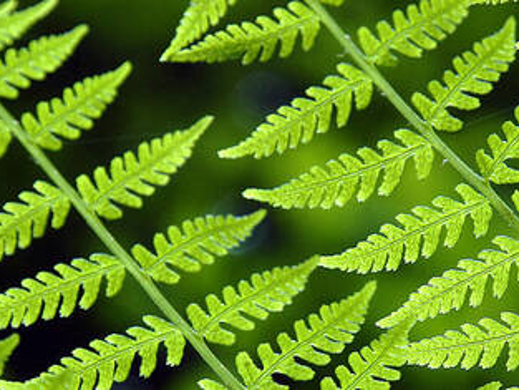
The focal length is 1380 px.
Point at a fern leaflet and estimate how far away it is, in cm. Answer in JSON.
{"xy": [417, 234], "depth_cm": 34.0}
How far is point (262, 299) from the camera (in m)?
0.334
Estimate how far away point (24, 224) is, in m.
0.338
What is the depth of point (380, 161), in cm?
34.2
